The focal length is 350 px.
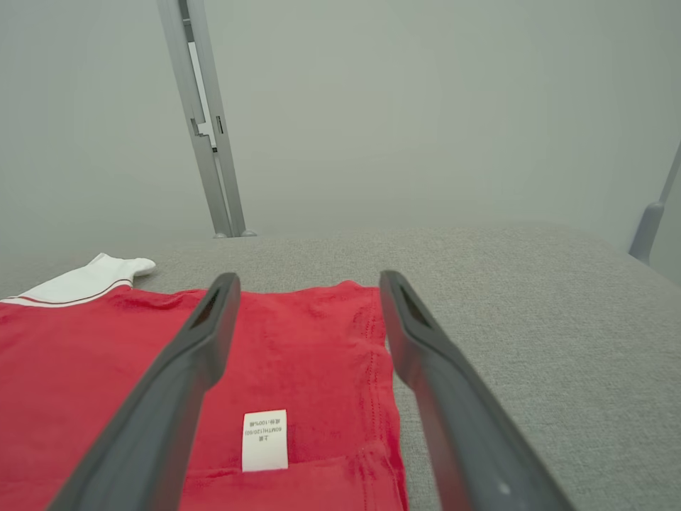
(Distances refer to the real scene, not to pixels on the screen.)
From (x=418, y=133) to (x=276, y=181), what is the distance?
0.32 metres

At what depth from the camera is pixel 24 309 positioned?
0.33 metres

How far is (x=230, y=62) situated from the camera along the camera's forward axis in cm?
66.0

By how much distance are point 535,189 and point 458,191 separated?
0.552 feet

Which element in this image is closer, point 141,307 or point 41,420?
point 41,420

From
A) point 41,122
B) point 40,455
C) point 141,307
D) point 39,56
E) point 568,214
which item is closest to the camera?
point 40,455

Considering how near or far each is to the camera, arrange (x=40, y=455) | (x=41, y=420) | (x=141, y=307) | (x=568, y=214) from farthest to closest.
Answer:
1. (x=568, y=214)
2. (x=141, y=307)
3. (x=41, y=420)
4. (x=40, y=455)

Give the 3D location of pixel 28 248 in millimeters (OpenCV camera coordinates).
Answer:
(-811, -17, 811)

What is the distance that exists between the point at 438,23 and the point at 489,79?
148 mm

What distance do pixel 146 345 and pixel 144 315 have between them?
46mm

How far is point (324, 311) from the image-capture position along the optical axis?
0.30 metres

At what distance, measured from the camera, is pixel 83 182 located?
2.441 feet

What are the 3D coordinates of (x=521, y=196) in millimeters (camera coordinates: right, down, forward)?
(400, -132, 835)

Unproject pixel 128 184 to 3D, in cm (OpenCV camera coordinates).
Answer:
(-48.9, -16.4, 75.6)

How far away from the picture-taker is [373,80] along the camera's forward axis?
697 mm

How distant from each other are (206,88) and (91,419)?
0.65 meters

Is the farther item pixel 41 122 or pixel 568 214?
pixel 568 214

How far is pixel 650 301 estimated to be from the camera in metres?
0.34

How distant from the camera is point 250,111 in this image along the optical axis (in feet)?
2.32

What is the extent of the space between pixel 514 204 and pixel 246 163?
610 mm

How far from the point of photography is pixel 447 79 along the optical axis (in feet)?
2.32

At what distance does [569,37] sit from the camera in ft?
2.26

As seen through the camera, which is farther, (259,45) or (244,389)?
(259,45)
